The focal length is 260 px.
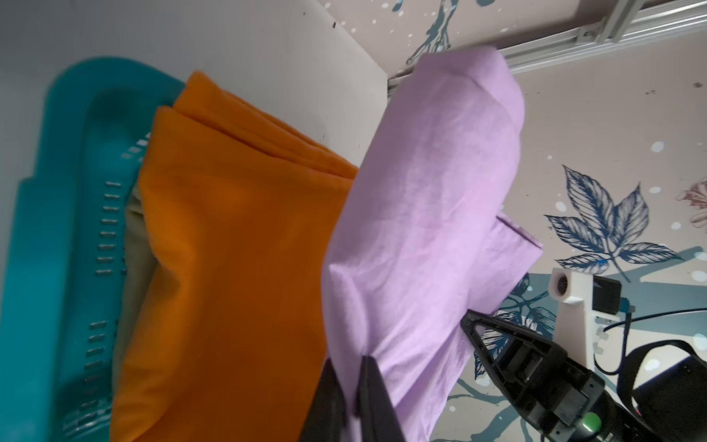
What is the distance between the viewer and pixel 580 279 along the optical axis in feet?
0.801

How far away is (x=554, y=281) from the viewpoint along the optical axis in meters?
0.273

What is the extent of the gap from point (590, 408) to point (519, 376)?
0.053 metres

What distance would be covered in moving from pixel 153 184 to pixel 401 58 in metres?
0.623

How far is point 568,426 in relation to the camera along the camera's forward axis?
219mm

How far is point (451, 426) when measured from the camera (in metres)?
0.668

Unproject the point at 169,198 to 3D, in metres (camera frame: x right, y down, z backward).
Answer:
(-0.103, -0.012, -0.147)

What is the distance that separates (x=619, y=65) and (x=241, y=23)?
65.4cm

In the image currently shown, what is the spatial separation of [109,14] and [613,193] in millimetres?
750

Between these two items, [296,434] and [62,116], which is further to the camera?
[296,434]

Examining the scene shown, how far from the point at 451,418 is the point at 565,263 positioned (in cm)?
44.3

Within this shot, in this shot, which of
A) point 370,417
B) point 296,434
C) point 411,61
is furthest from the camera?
point 411,61

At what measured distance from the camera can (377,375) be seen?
0.083 m

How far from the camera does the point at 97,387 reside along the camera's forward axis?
19.9cm

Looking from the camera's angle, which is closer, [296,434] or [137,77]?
[137,77]

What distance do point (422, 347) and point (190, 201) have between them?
5.70 inches

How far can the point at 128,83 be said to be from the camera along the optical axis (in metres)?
0.127

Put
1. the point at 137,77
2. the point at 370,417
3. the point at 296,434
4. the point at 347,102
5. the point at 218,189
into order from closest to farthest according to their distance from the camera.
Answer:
the point at 370,417 → the point at 137,77 → the point at 218,189 → the point at 296,434 → the point at 347,102

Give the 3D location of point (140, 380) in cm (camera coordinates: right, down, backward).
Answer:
(-13.1, 9.2, -16.2)

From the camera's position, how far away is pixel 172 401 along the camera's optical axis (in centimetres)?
17.7

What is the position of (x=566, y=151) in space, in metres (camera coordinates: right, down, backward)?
(0.430, -0.131, -0.533)

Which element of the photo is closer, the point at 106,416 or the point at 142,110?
the point at 142,110

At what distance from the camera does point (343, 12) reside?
1.519 ft
